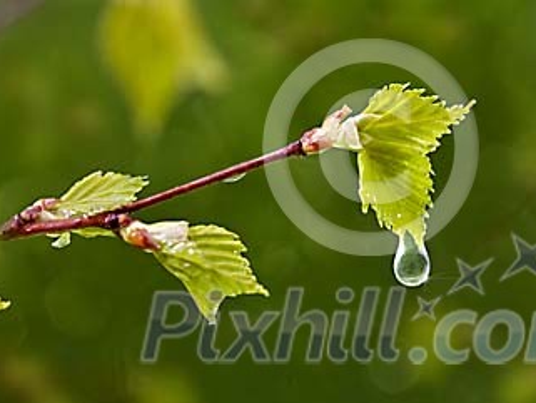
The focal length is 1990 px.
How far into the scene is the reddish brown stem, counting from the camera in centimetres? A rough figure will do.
18 cm

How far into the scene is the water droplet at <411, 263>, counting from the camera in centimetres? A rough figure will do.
22 cm

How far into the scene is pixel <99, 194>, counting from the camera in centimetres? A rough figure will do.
18 cm

